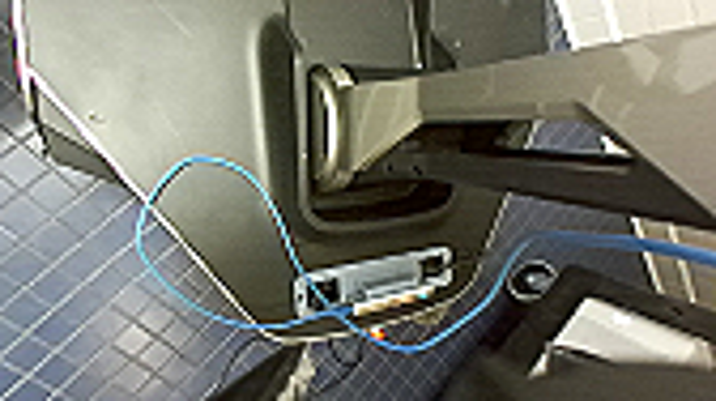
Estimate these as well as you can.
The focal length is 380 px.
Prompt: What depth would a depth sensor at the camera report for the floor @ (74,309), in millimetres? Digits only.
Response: 602

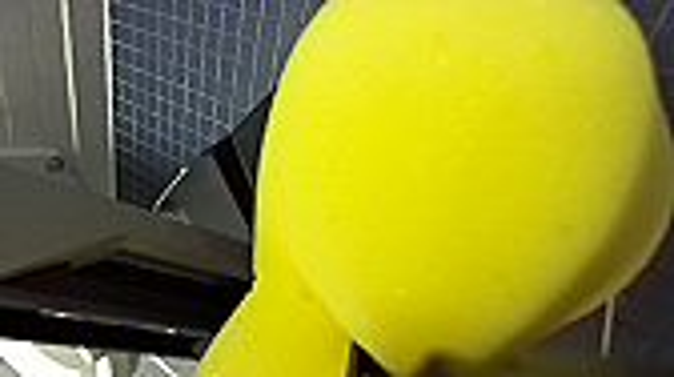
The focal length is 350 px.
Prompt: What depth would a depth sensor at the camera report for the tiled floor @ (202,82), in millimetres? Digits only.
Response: 866

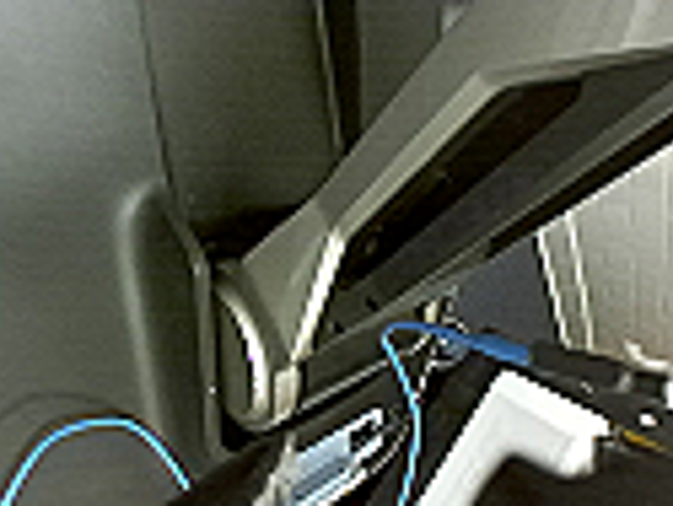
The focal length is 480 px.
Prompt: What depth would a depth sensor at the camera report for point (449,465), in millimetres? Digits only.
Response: 951

